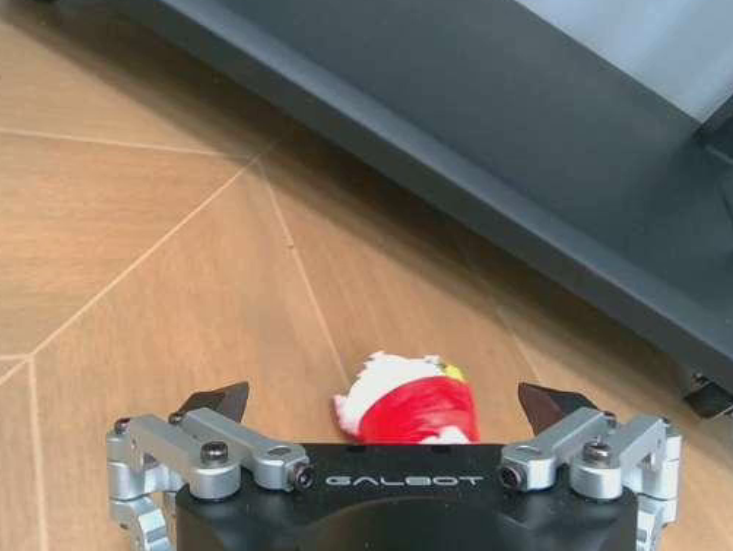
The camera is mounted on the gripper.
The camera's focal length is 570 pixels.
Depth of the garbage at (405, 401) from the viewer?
roughly 9.6 in
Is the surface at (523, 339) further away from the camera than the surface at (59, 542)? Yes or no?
yes
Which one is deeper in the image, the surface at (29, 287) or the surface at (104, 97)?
the surface at (104, 97)
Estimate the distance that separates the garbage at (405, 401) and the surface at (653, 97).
roughly 20.9 in
